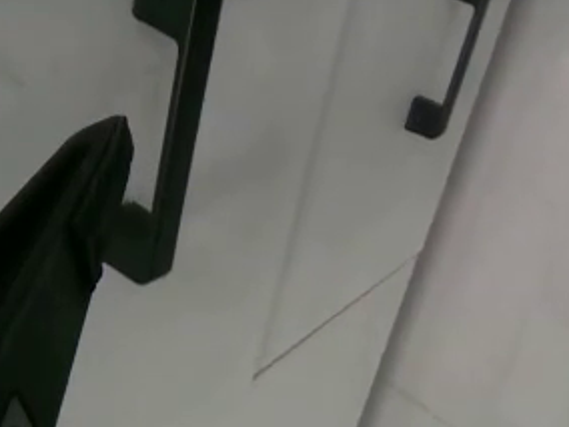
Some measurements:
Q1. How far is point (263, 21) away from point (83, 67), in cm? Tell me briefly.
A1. roughly 6.9 cm

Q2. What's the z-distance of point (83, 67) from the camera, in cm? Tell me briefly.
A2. Estimated at 18.3 cm.

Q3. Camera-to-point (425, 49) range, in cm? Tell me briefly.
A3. Close to 31.7 cm.

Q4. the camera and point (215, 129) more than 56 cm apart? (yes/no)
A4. No.

